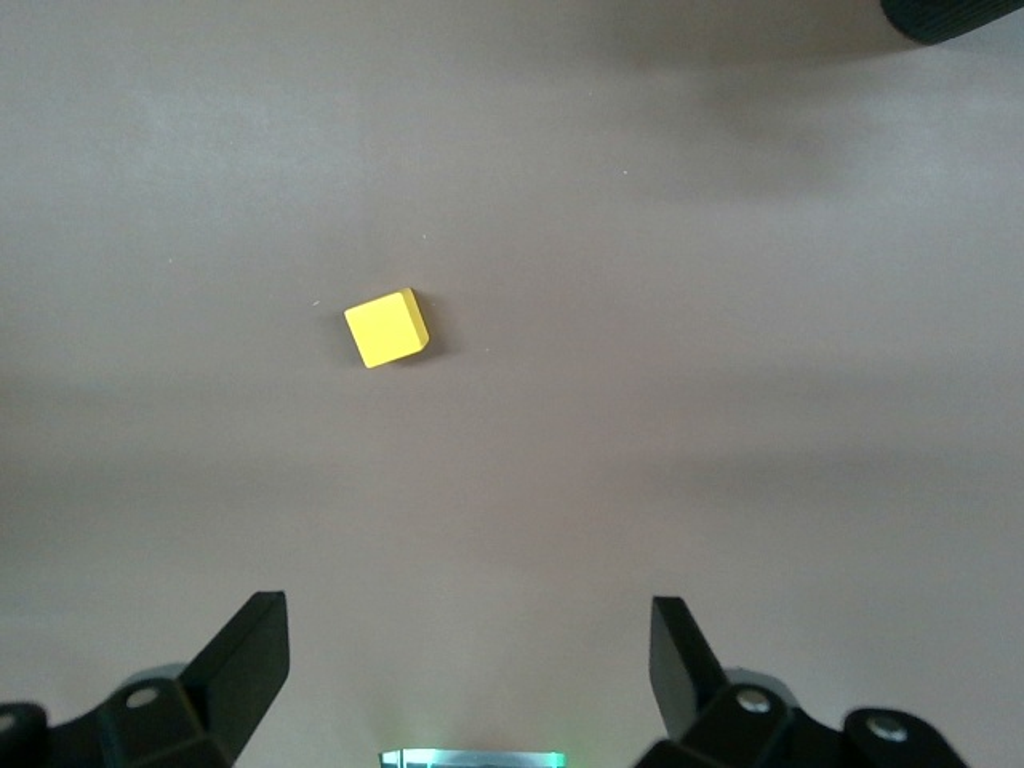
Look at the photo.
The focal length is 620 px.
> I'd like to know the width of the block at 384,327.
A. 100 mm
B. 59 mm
B
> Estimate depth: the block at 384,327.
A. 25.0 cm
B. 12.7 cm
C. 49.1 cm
C
